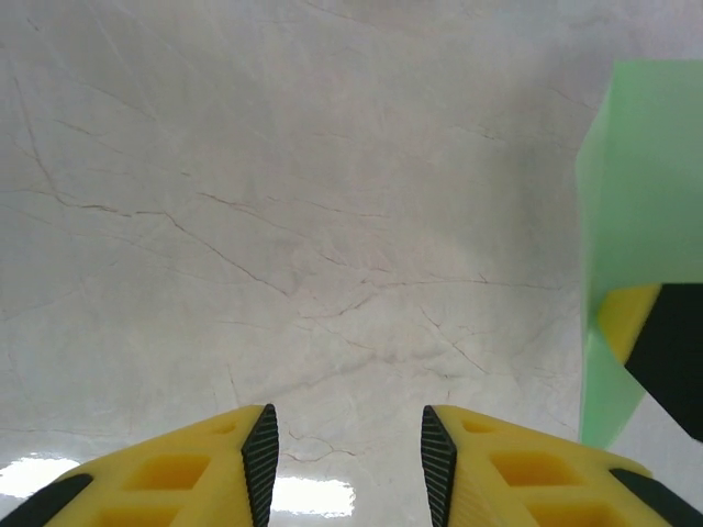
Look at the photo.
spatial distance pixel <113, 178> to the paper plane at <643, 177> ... 23.3 cm
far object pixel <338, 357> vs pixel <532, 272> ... Pixel <532, 272>
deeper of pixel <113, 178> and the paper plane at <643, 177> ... The paper plane at <643, 177>
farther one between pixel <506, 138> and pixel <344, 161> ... Pixel <506, 138>
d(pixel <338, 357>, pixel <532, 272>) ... 13.1 cm
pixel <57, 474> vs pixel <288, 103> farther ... Pixel <288, 103>
